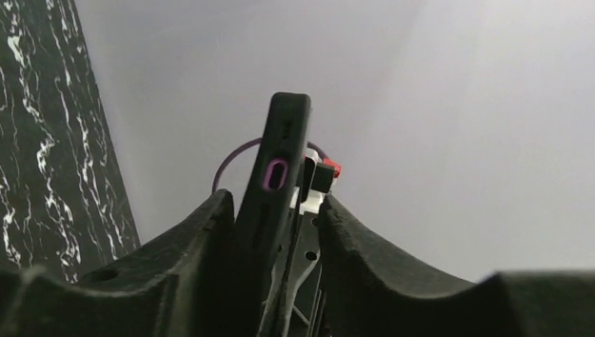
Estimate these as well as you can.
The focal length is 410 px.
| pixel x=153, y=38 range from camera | 78.0 cm |
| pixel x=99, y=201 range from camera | 62.3 cm |
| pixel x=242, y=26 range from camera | 78.7 cm |
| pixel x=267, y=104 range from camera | 78.7 cm |
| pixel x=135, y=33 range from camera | 77.8 cm |
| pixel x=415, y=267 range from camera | 8.3 cm |
